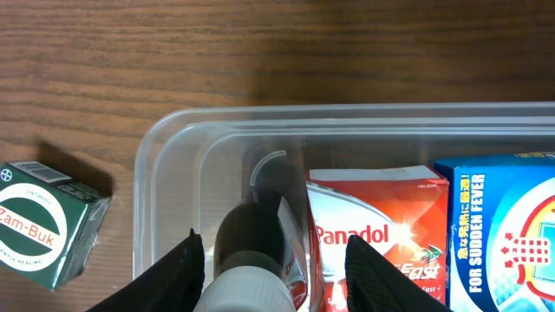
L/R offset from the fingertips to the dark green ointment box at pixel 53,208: 0.14 m left
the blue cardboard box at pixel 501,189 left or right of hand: right
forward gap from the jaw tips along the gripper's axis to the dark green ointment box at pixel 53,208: 0.07 m
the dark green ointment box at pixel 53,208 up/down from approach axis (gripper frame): 0.03 m down
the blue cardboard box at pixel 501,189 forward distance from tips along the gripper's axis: 0.05 m
